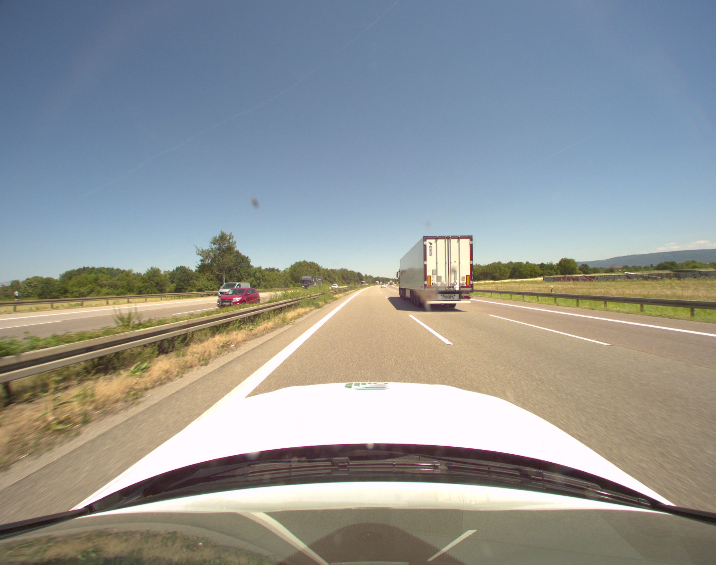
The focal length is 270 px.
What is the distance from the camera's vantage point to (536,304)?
59.5ft

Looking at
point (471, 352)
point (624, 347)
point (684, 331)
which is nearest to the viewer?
point (471, 352)

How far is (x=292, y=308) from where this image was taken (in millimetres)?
14985

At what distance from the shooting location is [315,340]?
7.11m

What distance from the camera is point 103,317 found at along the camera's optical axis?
46.2ft

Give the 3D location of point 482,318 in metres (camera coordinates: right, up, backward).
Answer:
(5.03, -1.57, -11.28)

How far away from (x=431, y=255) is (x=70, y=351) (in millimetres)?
12441

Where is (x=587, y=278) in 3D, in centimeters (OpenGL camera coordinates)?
(6060, 70, -7225)

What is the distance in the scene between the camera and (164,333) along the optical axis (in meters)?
5.64

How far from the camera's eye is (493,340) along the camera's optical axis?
23.2 feet

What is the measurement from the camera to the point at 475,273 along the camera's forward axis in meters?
13.2

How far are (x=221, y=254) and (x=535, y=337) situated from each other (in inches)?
1960

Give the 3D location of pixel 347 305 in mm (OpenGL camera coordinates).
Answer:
(-1091, -1716, -18667)

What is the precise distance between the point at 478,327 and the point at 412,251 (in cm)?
1045

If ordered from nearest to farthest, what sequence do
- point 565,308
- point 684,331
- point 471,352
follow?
point 471,352
point 684,331
point 565,308

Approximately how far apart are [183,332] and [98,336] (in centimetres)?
184

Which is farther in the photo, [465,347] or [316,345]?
[316,345]

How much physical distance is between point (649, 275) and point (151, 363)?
82272 mm

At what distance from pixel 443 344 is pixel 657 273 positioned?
248 ft

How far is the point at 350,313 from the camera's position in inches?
542

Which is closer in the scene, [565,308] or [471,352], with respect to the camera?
[471,352]

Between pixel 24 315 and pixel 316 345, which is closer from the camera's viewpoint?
pixel 316 345

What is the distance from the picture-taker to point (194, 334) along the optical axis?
262 inches
